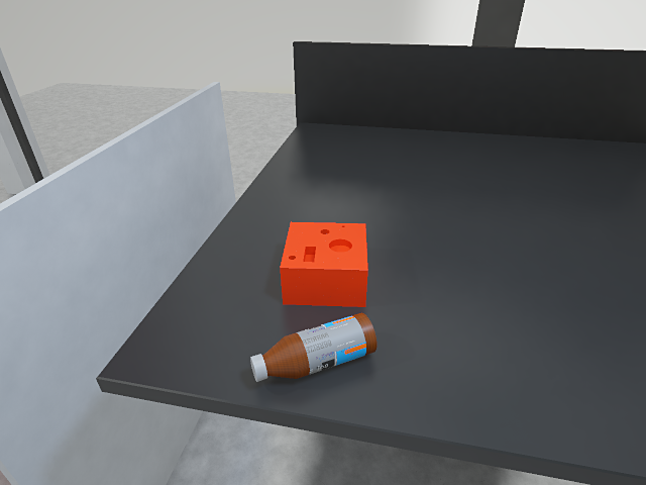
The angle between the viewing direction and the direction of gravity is 56°.
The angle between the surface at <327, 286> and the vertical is 0°.
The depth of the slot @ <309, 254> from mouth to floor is 0.015 m.
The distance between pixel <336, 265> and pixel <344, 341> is 0.126 m.
